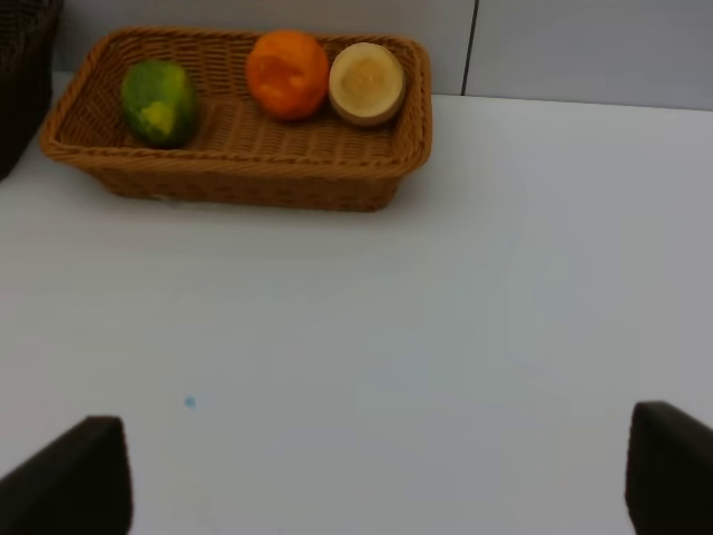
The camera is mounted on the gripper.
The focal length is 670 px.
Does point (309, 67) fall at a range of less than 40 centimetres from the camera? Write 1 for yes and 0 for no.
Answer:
0
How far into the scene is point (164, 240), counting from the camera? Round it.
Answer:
Roughly 52 centimetres
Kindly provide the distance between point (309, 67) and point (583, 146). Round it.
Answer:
Roughly 25 centimetres
